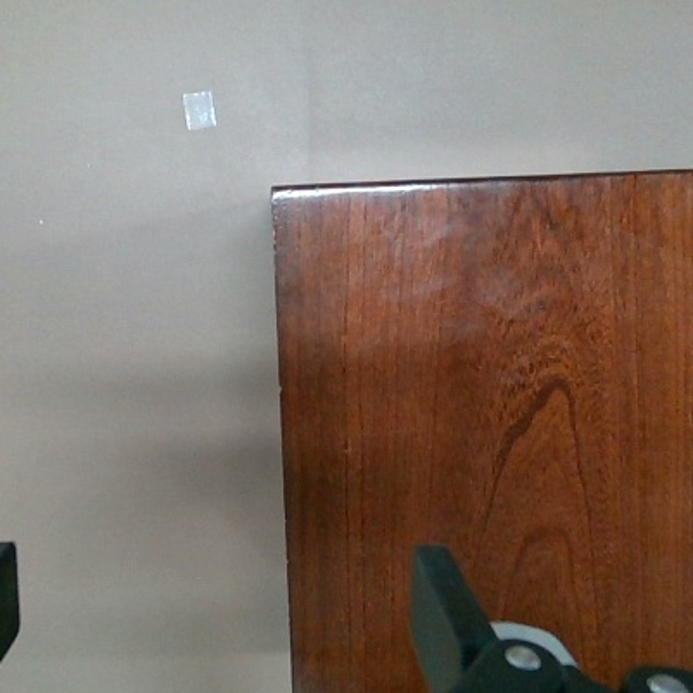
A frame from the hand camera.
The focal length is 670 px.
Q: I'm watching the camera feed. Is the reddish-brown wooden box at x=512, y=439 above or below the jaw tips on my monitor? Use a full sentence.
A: In the photo, the reddish-brown wooden box at x=512, y=439 is above the jaw tips.
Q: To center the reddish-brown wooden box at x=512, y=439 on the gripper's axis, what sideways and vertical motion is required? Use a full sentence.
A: To center the reddish-brown wooden box at x=512, y=439 on the tool axis, the gripper moves 15.5 centimetres to the right and 3.1 centimetres down.
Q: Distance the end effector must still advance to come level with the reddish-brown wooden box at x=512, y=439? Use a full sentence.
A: The remaining forward travel before the fingers are even with the reddish-brown wooden box is 21.4 centimetres.
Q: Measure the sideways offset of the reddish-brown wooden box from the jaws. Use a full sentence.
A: Relative to the jaws, the side-to-side position of the reddish-brown wooden box is 15.5 centimetres to the right.
